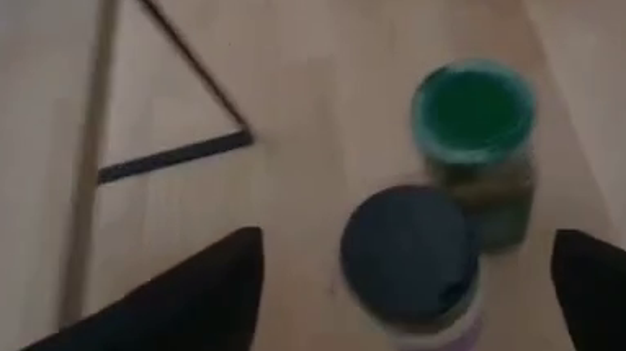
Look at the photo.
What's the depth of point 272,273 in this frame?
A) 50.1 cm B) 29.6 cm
B)
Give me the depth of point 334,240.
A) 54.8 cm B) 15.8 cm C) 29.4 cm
C)
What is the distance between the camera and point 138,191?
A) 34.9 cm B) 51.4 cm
A)
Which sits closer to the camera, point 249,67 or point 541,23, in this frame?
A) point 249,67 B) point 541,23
B)
